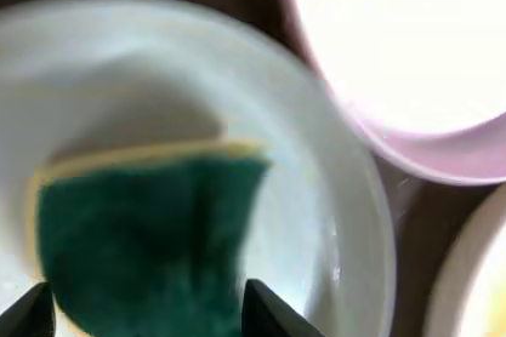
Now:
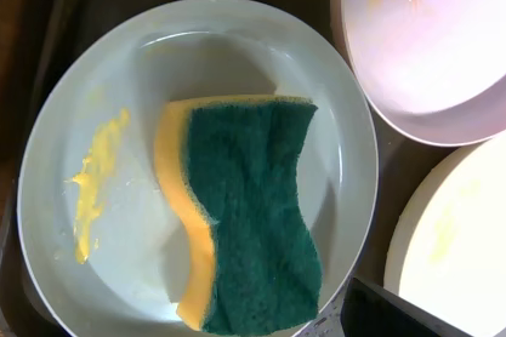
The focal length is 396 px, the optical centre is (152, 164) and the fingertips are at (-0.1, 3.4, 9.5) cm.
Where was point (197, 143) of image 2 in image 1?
[57, 245]
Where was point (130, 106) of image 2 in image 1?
out of view
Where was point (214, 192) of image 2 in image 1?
[105, 318]
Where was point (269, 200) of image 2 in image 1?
[208, 312]
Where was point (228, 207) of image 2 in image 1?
out of view
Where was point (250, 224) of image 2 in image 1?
out of view
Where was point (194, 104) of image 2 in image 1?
[54, 176]
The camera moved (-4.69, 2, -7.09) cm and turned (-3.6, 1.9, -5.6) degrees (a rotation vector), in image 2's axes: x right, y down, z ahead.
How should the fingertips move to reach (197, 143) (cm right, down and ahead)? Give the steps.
Match in image 1: (57, 245)
Lens distortion: small
With the camera's turn undone = (57, 245) rotated by (3.6, -1.9, 5.6) degrees = (38, 210)
Parallax in x = 38 - 197 = -159 px
Pixels from centre = 38 - 152 = -114 px
Depth = (focal length * move right - pixels from centre * move ahead) / parallax = (396 * (-4.69) - (-114) * (-7.09)) / (-159) = (-1857.24 - 808.26) / (-159) = -2665.5 / (-159) = 16.8 cm
Right of the camera = (x - centre x) * depth / focal length = (197 - 152) * 16.8 / 396 = 1.9 cm
Down from the camera = (y - centre y) * depth / focal length = (143 - 164) * 16.8 / 396 = -0.9 cm
Offset = (right, down, depth) - fingertips = (1.9, -0.9, 16.8) - (-0.1, 3.4, 9.5) = (2.0, -4.3, 7.3) cm
Between the fingers? no
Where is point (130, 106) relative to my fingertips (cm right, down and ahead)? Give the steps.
Match in image 1: out of view, so can't triangulate
Depth ~ 19.4 cm
Right of the camera = (x - centre x) * depth / focal length = (130 - 152) * 19.4 / 396 = -1.1 cm
Down from the camera = (y - centre y) * depth / focal length = (106 - 164) * 19.4 / 396 = -2.8 cm
Offset = (right, down, depth) - fingertips = (-1.1, -2.8, 19.4) - (-0.1, 3.4, 9.5) = (-1.0, -6.2, 9.9) cm
Between the fingers? no
